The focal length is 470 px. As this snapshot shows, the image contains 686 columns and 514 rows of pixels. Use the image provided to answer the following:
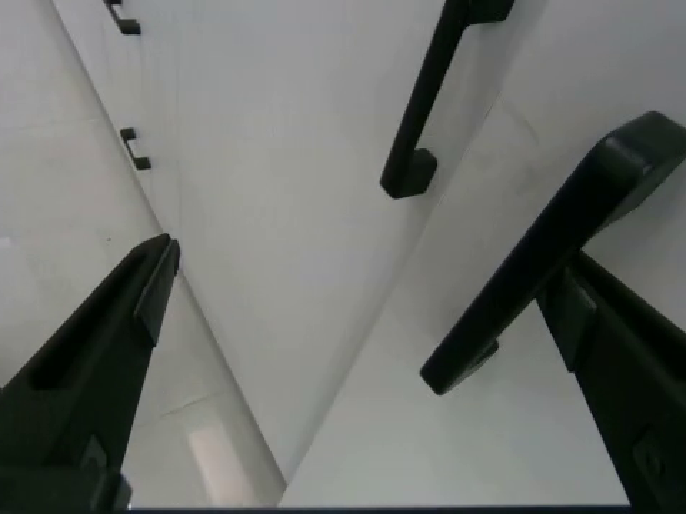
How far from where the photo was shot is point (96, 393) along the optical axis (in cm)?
7.5

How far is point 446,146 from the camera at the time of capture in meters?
0.20

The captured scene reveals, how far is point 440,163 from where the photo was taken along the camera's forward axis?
8.13 inches

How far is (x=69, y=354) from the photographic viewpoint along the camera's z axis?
0.259 feet

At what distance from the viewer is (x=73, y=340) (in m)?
0.08

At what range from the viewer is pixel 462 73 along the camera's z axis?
0.18m

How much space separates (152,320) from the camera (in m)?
0.10
